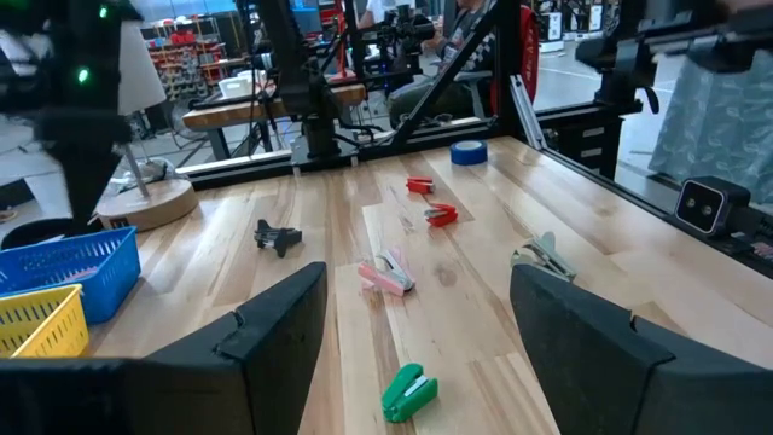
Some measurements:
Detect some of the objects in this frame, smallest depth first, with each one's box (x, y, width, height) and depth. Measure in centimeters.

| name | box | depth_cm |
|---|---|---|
| green stapler | [382, 364, 56, 59] | 26.3 |
| yellow plastic basket | [0, 284, 88, 74] | 31.0 |
| black camera | [675, 176, 76, 61] | 38.8 |
| blue plastic basket | [0, 227, 140, 97] | 39.4 |
| pink stapler | [359, 249, 55, 47] | 39.8 |
| black plastic clamp | [255, 219, 47, 38] | 47.5 |
| red stapler | [424, 204, 34, 23] | 48.7 |
| red stapler | [406, 176, 29, 19] | 58.2 |
| round wooden base | [97, 179, 101, 52] | 60.8 |
| blue tape roll | [451, 140, 37, 26] | 65.7 |
| white bucket | [219, 77, 32, 21] | 192.4 |

